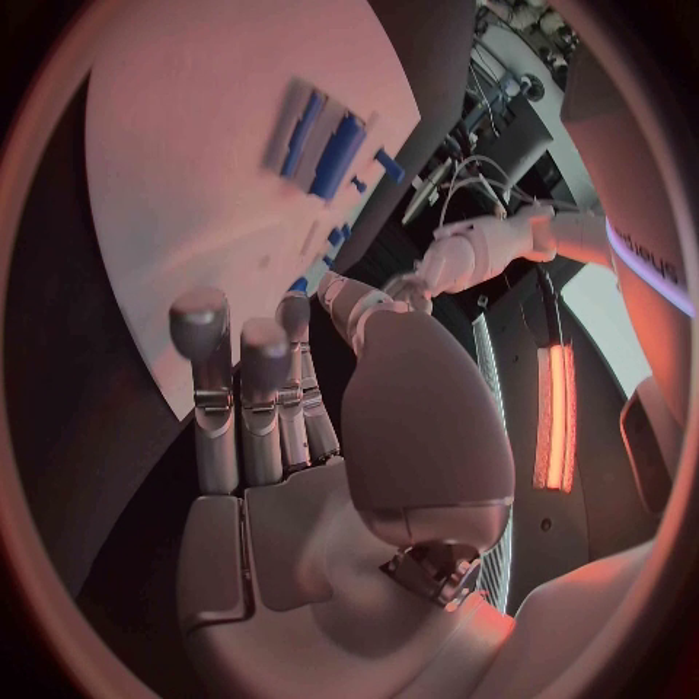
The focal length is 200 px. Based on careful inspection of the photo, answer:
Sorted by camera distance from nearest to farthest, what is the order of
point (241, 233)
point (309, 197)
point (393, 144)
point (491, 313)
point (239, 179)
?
point (239, 179), point (241, 233), point (309, 197), point (393, 144), point (491, 313)

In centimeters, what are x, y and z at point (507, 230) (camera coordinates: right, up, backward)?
(35.8, 20.8, -31.1)

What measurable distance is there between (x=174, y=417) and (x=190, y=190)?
25.5 centimetres

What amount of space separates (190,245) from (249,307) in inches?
5.48

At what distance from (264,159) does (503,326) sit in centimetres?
309.7

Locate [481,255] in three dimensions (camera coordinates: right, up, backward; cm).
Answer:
(26.7, 14.6, -31.0)

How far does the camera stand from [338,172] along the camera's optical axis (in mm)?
134

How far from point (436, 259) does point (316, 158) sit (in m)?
0.267

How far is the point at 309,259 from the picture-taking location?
1.018 ft

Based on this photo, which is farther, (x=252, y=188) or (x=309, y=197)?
(x=309, y=197)

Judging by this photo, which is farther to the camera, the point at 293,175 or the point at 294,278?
the point at 294,278

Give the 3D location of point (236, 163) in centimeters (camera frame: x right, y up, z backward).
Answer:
(-6.5, 9.0, -8.8)

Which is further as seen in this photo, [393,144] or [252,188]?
[393,144]

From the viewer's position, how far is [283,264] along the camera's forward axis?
0.793 feet

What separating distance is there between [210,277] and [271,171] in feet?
0.271

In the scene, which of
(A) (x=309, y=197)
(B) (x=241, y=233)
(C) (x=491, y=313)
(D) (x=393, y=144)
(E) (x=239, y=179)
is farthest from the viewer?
(C) (x=491, y=313)

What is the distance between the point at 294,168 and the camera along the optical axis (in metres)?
0.117

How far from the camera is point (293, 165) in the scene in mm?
113

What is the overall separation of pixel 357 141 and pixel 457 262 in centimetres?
27.4

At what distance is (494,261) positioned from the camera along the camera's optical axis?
1.035 ft

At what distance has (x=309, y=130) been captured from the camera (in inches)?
3.91

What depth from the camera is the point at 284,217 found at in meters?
0.173

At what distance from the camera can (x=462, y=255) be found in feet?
1.001
